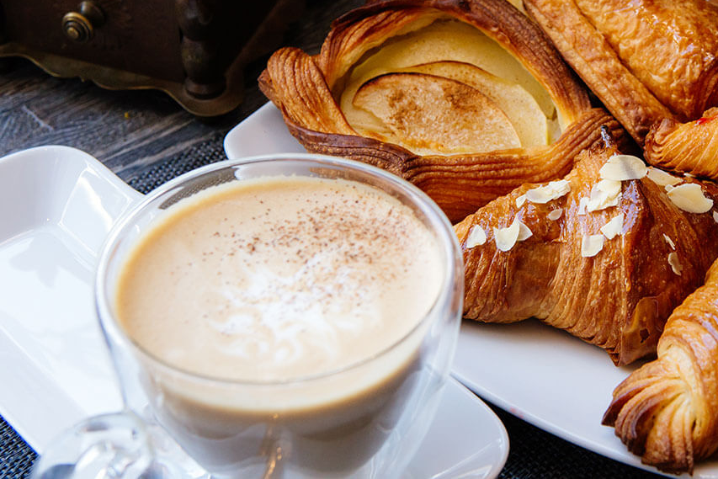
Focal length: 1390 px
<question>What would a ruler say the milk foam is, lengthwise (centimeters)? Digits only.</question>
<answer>8.3</answer>
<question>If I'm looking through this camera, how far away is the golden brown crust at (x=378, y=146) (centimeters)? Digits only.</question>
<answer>49.1</answer>
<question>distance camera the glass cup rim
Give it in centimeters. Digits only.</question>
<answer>38.2</answer>
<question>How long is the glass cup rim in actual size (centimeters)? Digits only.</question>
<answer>9.5</answer>
